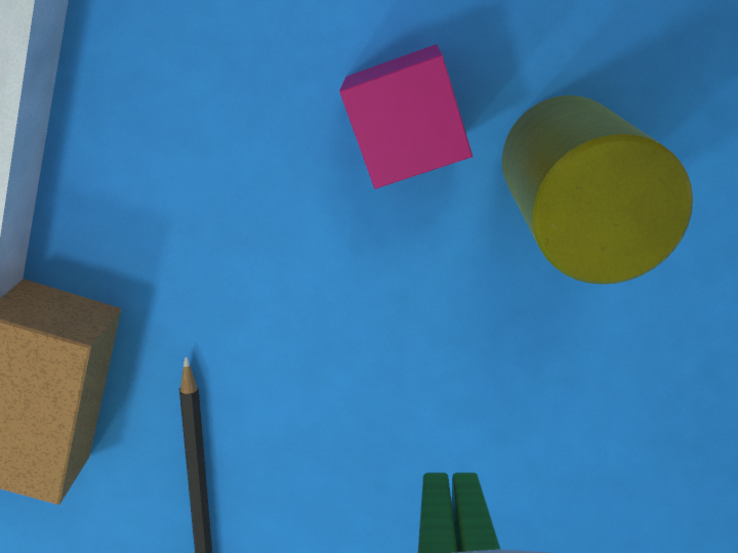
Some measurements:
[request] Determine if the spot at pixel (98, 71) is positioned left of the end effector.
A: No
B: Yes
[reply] B
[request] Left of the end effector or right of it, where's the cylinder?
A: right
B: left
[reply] A
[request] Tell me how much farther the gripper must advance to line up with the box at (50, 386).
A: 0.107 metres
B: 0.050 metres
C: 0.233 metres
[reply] A
